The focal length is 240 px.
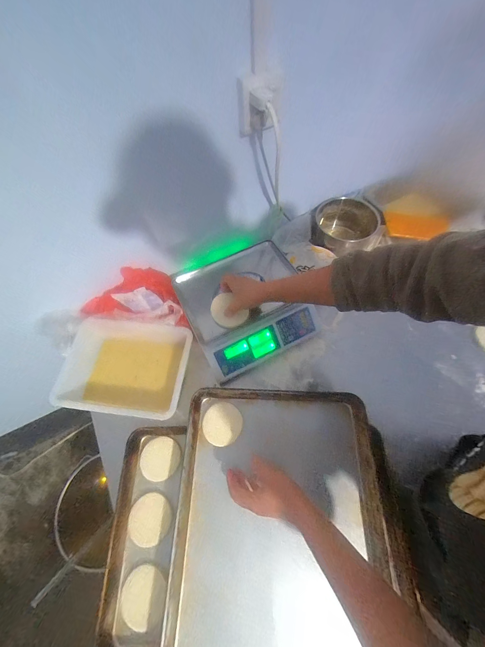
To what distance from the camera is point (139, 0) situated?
15.60 inches

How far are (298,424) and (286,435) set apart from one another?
0.125ft

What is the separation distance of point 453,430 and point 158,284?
83.7 centimetres

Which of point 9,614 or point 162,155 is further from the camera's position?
point 9,614

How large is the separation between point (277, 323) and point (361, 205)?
52.3 centimetres

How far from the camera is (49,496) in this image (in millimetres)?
1241

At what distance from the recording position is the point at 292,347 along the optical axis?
694 mm

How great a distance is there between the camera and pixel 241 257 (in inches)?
28.87

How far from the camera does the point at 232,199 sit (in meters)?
0.682

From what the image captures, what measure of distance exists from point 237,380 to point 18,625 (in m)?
1.512

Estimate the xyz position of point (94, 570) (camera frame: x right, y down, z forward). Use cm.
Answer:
(-52.1, 86.9, 85.1)

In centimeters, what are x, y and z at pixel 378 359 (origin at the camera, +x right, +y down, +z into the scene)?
(39.3, 10.3, 69.8)

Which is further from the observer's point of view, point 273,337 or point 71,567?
point 71,567

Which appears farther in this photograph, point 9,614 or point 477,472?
point 9,614

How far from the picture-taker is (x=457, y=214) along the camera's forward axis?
1068mm

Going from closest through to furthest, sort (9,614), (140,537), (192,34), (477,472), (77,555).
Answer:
(477,472) → (192,34) → (140,537) → (77,555) → (9,614)

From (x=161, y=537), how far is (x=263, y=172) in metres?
0.879

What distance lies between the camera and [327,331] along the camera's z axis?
0.730 meters

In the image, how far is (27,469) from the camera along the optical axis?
1.289m

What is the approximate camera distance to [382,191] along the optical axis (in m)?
0.883

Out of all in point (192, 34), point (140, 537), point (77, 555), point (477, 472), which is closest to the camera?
point (477, 472)

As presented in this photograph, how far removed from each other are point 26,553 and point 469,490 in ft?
5.906

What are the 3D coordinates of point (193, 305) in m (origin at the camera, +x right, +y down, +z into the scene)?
(-0.136, -0.050, 0.668)
